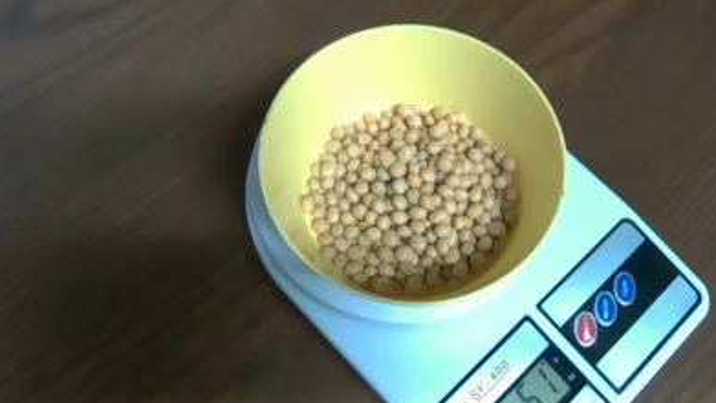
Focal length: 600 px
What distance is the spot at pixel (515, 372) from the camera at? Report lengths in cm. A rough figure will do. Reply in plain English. From the viewpoint of this photo, the spot at pixel (515, 372) is 26cm away.
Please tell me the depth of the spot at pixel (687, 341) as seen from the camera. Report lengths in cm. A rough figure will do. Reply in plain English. Measured from the camera, the spot at pixel (687, 341) is 28cm away.
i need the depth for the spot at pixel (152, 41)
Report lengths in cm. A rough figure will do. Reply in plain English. In this image, the depth of the spot at pixel (152, 41) is roughly 36cm.
